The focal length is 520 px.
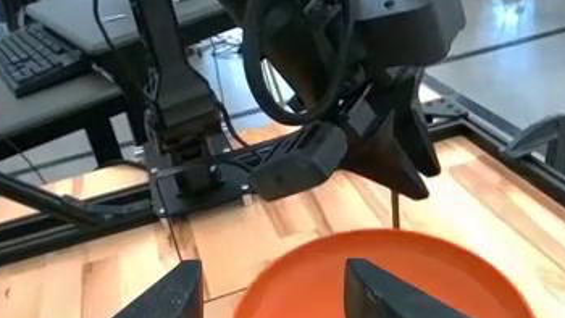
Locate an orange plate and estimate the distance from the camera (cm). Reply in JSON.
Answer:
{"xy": [464, 283], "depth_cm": 39.2}

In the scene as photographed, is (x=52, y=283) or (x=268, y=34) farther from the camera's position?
(x=52, y=283)

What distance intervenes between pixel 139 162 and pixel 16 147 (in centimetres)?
23.7

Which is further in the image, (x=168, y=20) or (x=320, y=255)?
(x=168, y=20)

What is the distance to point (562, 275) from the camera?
50.2 centimetres

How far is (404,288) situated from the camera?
0.091 metres

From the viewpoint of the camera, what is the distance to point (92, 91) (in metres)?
0.913

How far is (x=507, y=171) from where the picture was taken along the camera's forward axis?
65.3 centimetres

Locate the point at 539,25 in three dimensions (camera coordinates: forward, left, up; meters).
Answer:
(3.473, -1.592, 0.829)

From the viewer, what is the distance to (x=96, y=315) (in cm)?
52.3

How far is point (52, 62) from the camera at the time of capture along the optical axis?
0.977 m

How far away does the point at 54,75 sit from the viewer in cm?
95.8

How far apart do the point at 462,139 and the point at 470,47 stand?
2823mm

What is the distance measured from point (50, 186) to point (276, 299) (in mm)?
515

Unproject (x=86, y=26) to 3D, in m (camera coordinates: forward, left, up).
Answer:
(1.004, 0.386, 0.260)

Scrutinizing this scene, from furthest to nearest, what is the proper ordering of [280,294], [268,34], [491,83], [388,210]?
[491,83], [388,210], [280,294], [268,34]

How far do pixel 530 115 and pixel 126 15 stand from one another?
2078mm

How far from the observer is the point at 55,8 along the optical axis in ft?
3.831
